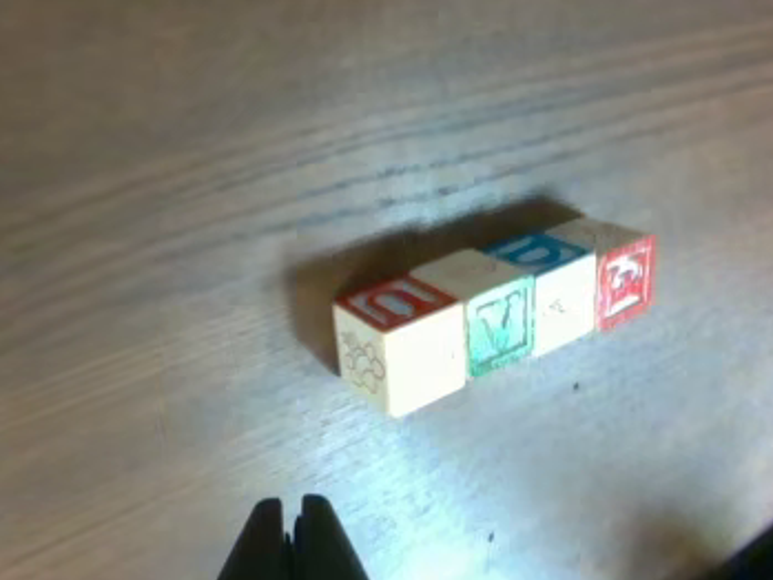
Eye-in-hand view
Compared to 20 millimetres, is the red-lettered pale wooden cube seen at [397, 319] wider?

yes

What's the distance to the blue-faced cube seen at [554, 260] from the camera position? A rough figure will do.

243 millimetres

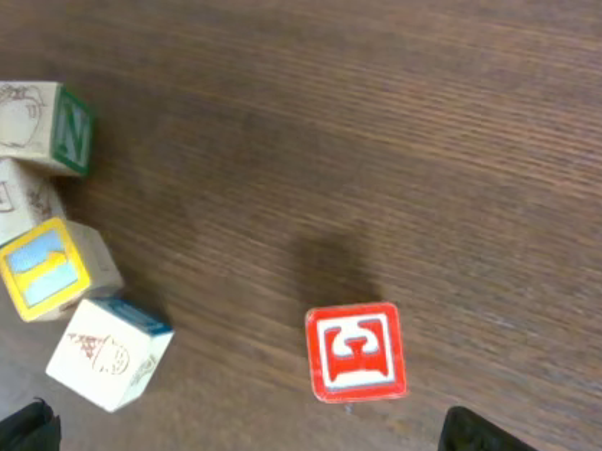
What's the distance to the red-faced block from the camera position? A rough figure will do.

152 millimetres

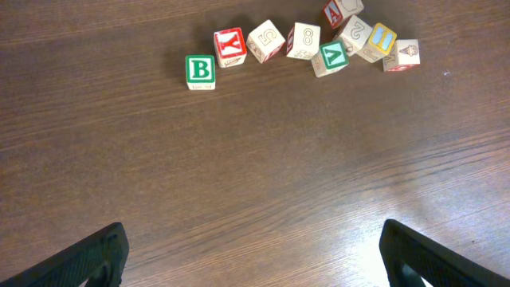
What's the distance to the red-lettered pale wooden cube seen at [229, 40] from the camera position? A rough figure will do.

278 millimetres

